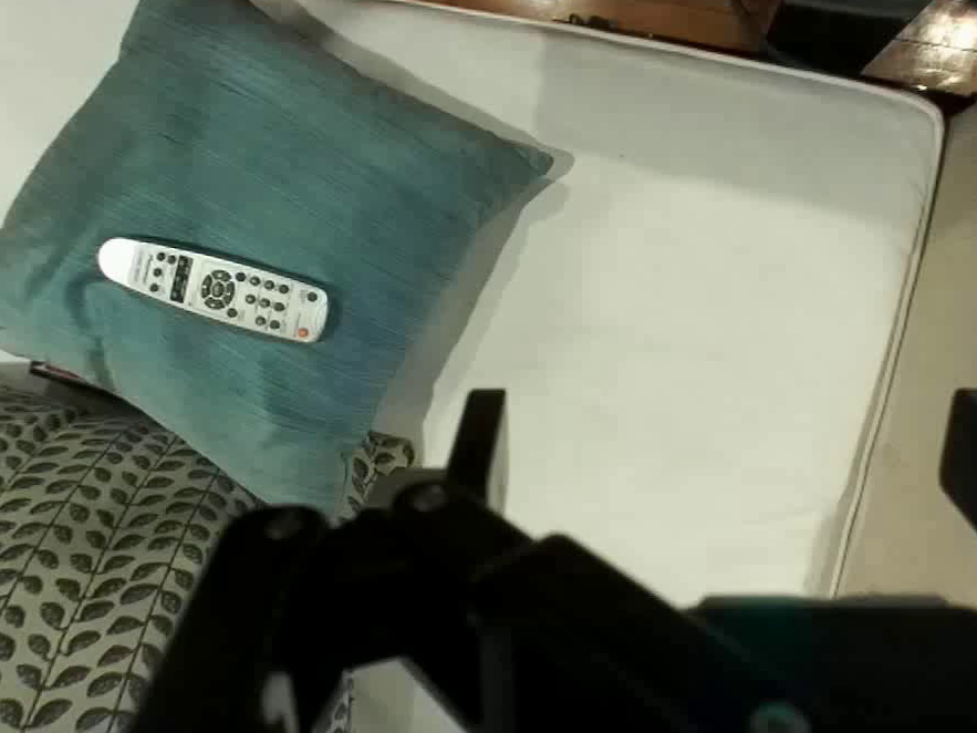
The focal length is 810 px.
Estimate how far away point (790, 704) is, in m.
0.071
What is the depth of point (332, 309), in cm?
62.8
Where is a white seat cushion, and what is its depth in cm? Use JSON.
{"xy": [697, 302], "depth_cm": 71.6}
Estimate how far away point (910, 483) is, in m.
0.666
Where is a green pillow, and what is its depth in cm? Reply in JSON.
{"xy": [300, 146], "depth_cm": 61.6}
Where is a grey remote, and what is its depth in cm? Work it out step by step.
Location: (217, 291)
Edge pixels: (98, 252), (326, 321)
Span in the image = sqrt((326 - 98)^2 + (321 - 252)^2) = 238 px
True span ≈ 17.0 cm
Distance = focal length * true span / span in the image = 810 * 17.0 / 238 = 57.9 cm
